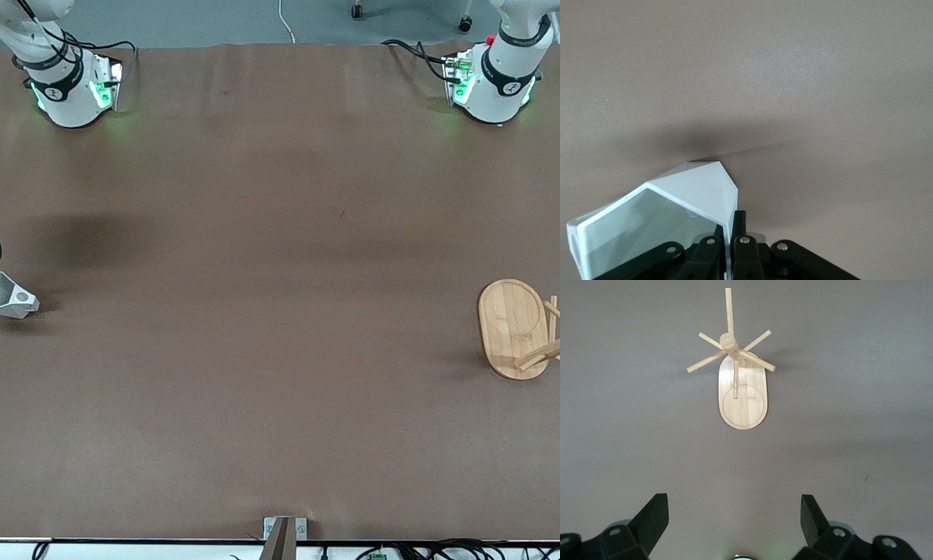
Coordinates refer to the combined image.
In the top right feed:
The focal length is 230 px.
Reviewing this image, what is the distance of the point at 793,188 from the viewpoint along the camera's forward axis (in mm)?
213

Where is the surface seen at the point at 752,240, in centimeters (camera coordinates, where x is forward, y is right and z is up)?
(11.8, 0.2, -5.2)

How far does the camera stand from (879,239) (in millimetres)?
220

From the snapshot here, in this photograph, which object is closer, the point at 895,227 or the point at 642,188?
the point at 642,188

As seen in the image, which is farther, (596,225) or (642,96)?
(642,96)

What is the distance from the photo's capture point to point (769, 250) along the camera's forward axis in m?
0.115

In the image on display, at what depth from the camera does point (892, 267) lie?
226 millimetres

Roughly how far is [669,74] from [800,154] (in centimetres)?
13.7

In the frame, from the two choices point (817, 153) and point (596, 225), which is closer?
point (596, 225)

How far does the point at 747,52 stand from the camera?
0.192 m

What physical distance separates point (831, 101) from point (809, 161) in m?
0.058

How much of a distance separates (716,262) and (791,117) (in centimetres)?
13.6

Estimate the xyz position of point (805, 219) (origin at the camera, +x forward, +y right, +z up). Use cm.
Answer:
(21.8, 5.6, -7.6)

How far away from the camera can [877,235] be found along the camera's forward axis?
0.220 metres

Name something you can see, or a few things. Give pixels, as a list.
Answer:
- cup [676, 204]

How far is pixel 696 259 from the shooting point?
0.099 m

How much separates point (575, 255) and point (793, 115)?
0.181 meters

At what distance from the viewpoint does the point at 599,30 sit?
0.191m
